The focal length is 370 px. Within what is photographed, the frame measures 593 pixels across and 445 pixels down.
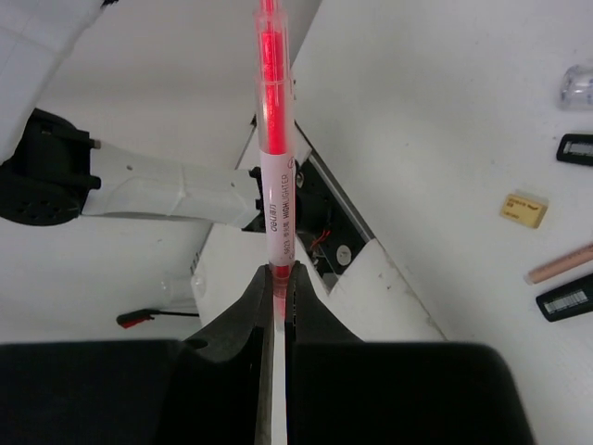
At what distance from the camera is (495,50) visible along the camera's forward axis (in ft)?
1.206

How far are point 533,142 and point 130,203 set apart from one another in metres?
0.397

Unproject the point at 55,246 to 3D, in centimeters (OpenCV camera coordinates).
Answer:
(-57.1, 4.9, 85.1)

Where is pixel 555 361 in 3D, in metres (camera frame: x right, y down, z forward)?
(0.224, 0.118, 0.314)

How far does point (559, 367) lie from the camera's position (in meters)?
0.312

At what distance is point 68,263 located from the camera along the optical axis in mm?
907

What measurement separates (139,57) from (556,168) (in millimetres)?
618

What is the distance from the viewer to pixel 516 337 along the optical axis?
1.119 feet

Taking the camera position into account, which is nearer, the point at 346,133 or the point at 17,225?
the point at 346,133

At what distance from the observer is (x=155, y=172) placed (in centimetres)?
38.5

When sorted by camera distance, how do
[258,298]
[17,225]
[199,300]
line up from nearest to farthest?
[258,298]
[17,225]
[199,300]

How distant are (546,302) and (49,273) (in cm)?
102.4

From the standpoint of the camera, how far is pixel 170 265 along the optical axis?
105.7 centimetres

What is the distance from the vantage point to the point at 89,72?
59.5cm

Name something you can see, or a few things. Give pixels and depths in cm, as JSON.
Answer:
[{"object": "red-and-white highlighter pen", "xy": [276, 185], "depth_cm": 10.7}]

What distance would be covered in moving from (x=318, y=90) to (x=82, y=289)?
0.834 metres

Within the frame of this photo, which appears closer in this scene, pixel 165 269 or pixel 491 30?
pixel 491 30

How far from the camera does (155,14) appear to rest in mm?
570
